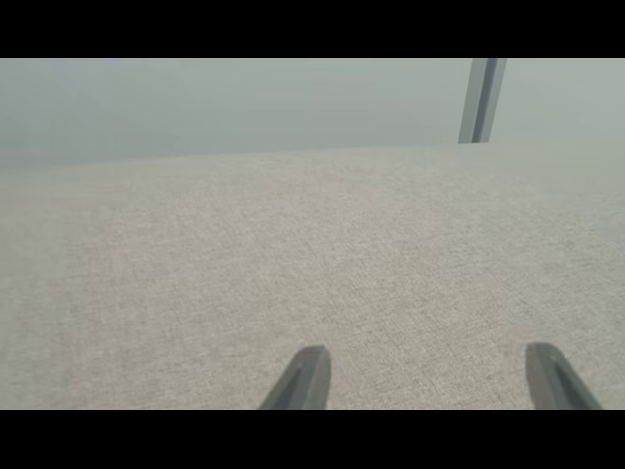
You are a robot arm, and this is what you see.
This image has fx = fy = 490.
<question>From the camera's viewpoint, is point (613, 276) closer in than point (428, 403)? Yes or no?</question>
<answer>No</answer>
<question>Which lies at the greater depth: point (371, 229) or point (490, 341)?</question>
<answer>point (371, 229)</answer>
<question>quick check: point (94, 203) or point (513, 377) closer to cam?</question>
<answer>point (513, 377)</answer>
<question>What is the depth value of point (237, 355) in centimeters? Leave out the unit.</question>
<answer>19.3</answer>
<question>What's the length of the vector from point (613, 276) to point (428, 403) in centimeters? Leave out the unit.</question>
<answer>14.4</answer>
